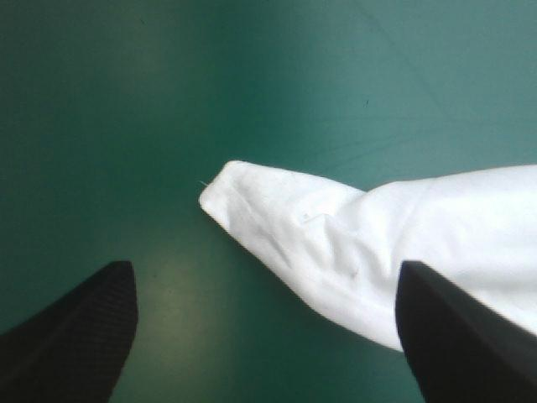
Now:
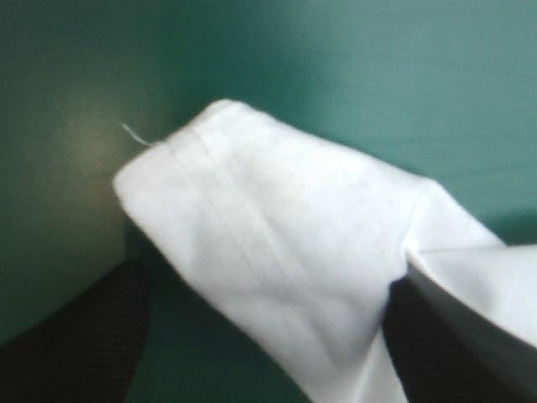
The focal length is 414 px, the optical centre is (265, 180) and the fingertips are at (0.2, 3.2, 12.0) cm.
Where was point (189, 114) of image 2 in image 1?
[217, 170]
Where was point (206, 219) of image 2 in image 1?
[230, 207]
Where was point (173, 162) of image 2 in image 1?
[215, 189]
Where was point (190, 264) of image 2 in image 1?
[228, 226]
